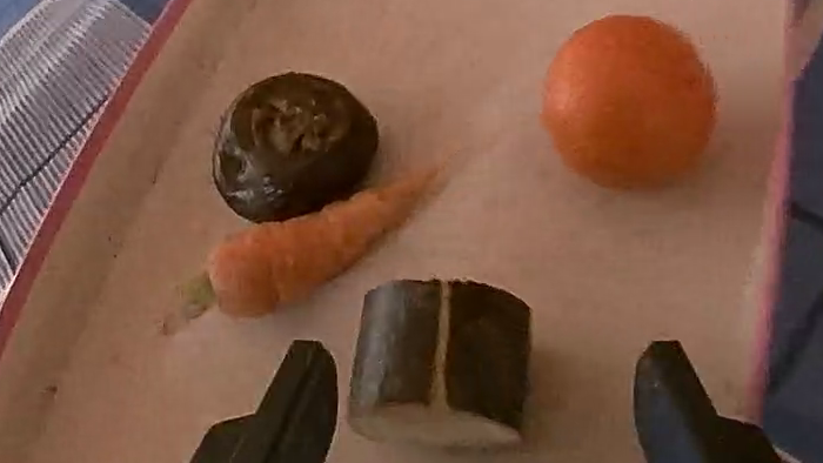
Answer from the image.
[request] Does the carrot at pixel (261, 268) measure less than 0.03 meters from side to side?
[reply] Yes
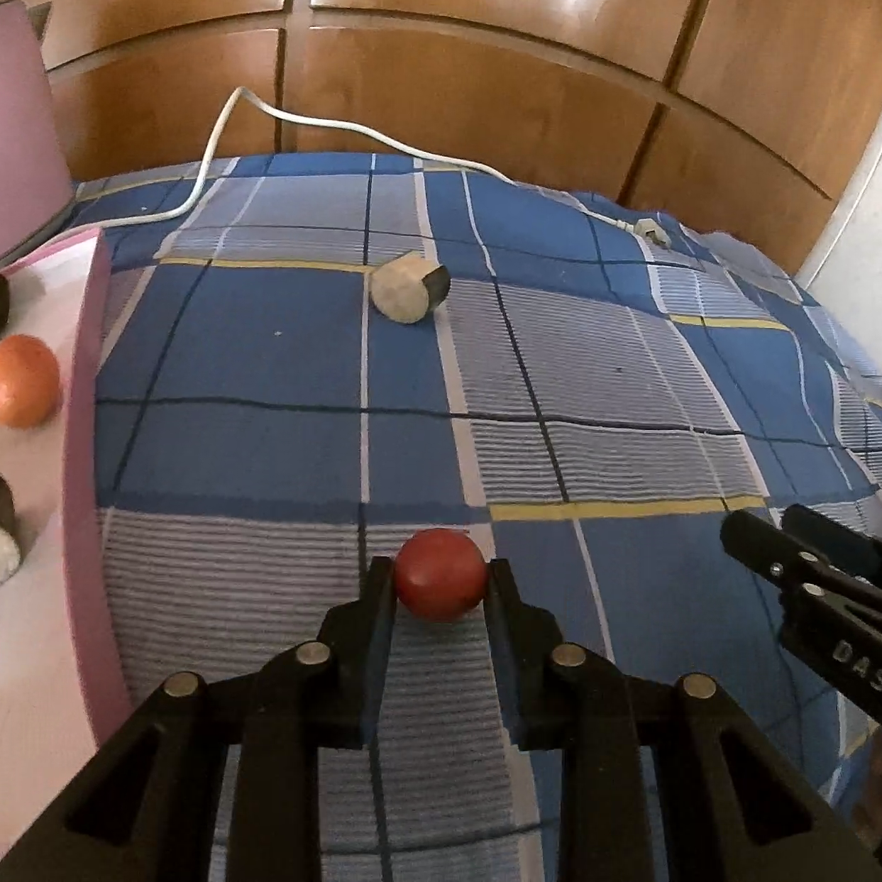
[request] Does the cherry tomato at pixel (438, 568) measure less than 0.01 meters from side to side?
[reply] No
